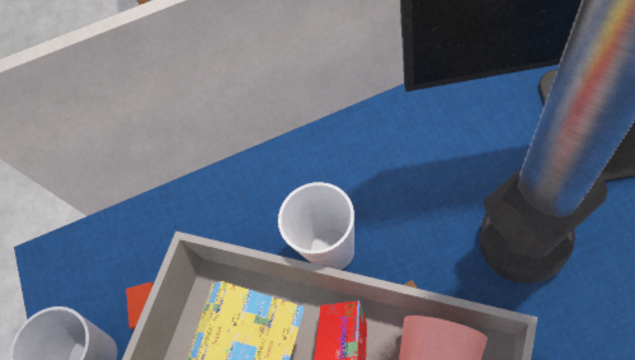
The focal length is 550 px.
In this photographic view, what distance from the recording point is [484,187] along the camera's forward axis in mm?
674

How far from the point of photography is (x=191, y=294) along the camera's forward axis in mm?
678

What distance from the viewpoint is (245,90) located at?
915 mm

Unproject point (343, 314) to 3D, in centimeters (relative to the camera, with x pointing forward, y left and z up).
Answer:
(58.7, -2.8, -14.5)

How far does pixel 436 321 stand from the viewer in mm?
526

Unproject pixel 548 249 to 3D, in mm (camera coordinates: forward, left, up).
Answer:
(495, -216, -65)

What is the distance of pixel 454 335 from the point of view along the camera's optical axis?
0.518m

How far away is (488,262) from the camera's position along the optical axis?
62.2cm

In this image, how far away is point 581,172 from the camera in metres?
0.404

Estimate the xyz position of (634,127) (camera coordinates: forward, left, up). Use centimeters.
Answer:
(66.2, -39.8, 6.6)

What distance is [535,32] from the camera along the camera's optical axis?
51.3 centimetres

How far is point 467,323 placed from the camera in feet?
1.976
